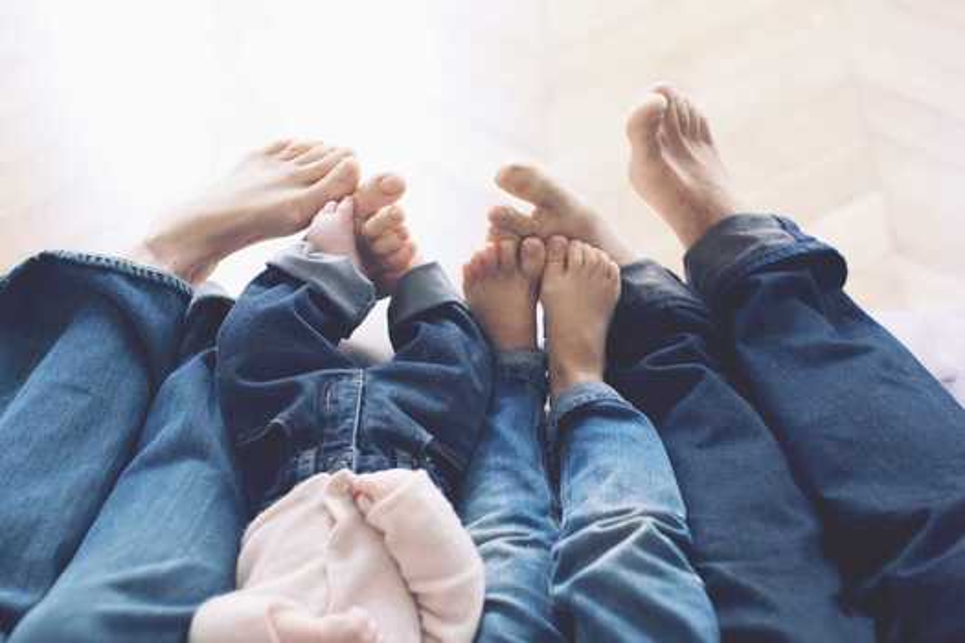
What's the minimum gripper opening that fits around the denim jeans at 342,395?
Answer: ~0.26 metres
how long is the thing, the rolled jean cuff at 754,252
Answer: ~0.15 metres
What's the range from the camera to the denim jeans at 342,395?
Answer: ~1.32 metres
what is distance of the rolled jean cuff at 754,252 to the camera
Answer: ~1.43 metres
